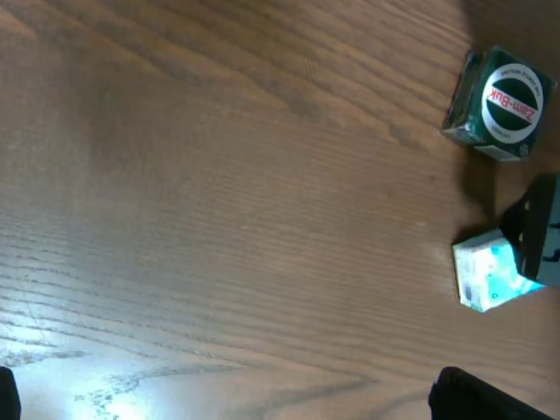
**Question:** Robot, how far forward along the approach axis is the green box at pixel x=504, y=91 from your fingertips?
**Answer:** 25.3 cm

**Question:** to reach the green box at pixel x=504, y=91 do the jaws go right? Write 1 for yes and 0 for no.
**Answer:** 1

